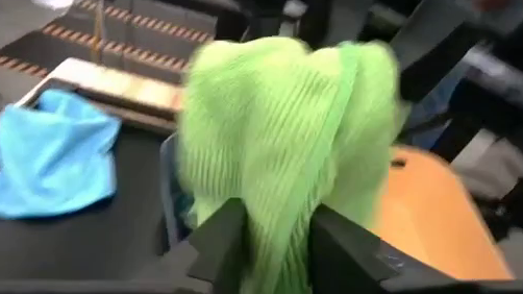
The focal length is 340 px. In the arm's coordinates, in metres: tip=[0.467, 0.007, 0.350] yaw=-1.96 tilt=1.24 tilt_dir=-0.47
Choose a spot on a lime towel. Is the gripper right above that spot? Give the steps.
Lime towel: pixel (270, 212)
Where the gripper would land: (272, 211)
Gap right in the picture ≈ -0.005 m
Gap up in the picture ≈ -0.013 m
Picture right, in the arm's axes = (cos(yaw), sin(yaw)) = (cos(-1.96), sin(-1.96)) = (-0.379, -0.925)
Picture up, in the arm's axes = (-sin(yaw), cos(yaw)) = (0.925, -0.379)
Move = gap right × picture right + gap up × picture up = -0.005 × (-0.379, -0.925) + (-0.013) × (0.925, -0.379) = (-0.010, 0.010) m
Target = tip + move = (0.467, 0.007) + (-0.010, 0.010) = (0.457, 0.017) m
Length of the move = √((-0.010)² + 0.010²) = 0.014 m
Lined up (within 0.02 m)? 0.014 < 0.02, so yes
